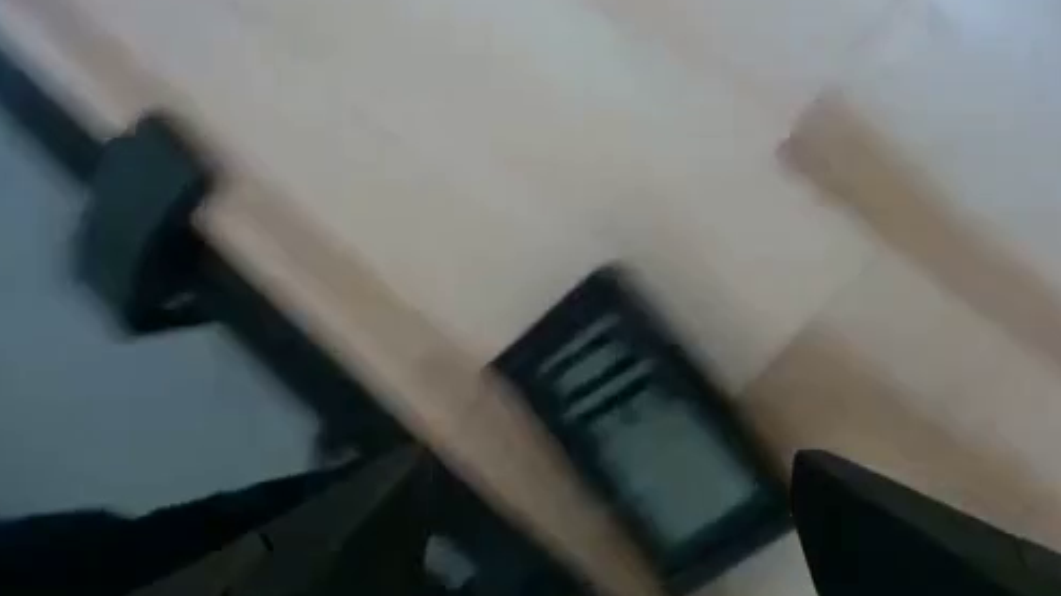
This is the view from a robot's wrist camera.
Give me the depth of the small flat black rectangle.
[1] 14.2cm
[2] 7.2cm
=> 1
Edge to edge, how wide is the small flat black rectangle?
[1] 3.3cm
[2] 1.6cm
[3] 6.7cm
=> 1
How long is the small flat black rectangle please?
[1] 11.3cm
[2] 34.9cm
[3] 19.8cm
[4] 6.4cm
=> 4
